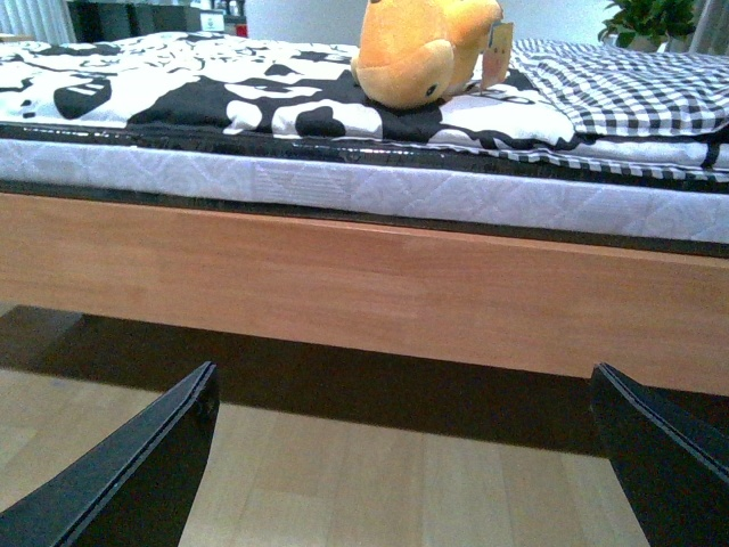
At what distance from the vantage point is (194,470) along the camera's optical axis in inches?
3.38

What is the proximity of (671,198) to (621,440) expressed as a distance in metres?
0.427

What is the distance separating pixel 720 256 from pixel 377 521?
1.695 ft

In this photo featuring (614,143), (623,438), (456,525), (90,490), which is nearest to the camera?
(90,490)

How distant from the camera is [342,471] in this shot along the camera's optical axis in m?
0.685

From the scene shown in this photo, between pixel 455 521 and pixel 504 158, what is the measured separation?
1.593ft

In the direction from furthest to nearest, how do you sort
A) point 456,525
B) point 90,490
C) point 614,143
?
point 456,525
point 614,143
point 90,490

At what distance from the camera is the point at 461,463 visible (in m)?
0.704

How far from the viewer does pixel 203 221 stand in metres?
0.480

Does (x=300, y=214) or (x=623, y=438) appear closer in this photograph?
(x=623, y=438)

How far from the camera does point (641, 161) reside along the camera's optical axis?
1.455 feet

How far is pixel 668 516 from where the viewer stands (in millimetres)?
77

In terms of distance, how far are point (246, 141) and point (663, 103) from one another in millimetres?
445

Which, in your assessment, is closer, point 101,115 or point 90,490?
point 90,490

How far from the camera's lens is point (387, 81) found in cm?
47.3

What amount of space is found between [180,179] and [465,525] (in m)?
0.572

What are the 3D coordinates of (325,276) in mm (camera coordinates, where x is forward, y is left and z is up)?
(487, 42, 3)

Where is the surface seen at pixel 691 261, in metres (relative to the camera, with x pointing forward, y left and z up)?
(0.430, -0.313, 0.016)

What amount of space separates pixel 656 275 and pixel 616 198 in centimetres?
8.4

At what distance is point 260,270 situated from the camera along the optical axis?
495 mm

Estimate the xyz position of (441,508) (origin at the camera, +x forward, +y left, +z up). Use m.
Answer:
(0.638, -0.108, -0.326)

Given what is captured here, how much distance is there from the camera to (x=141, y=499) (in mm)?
70
